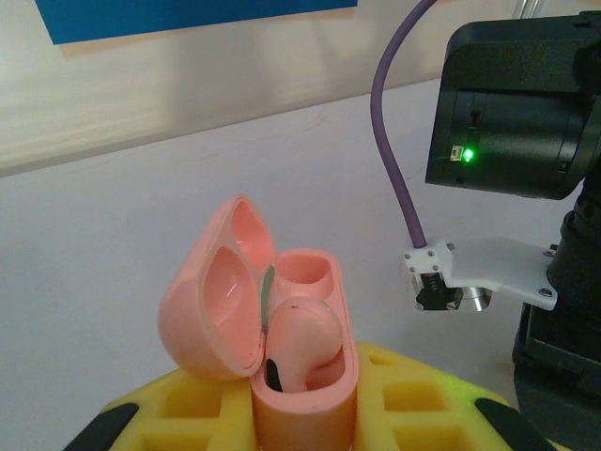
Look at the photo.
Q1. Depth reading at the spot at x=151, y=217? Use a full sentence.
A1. The z-distance from the camera to the spot at x=151, y=217 is 15.1 inches.

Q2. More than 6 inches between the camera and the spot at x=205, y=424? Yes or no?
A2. No

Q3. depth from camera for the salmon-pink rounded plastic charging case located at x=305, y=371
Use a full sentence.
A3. The salmon-pink rounded plastic charging case located at x=305, y=371 sits 2.8 inches from the camera.

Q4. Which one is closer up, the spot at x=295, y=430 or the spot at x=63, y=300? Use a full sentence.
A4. Comparing the spot at x=295, y=430 and the spot at x=63, y=300, the smaller distance from the camera belongs to the spot at x=295, y=430.

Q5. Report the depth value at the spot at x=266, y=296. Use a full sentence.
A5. The spot at x=266, y=296 lies at roughly 3.5 inches from the camera.

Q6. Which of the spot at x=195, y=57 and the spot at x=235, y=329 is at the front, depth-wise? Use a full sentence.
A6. Looking at the spot at x=195, y=57 and the spot at x=235, y=329, the camera sits closer to the spot at x=235, y=329.

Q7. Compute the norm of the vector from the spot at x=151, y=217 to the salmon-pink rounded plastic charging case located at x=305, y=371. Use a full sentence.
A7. The Euclidean distance from the spot at x=151, y=217 to the salmon-pink rounded plastic charging case located at x=305, y=371 measures 13.9 inches.

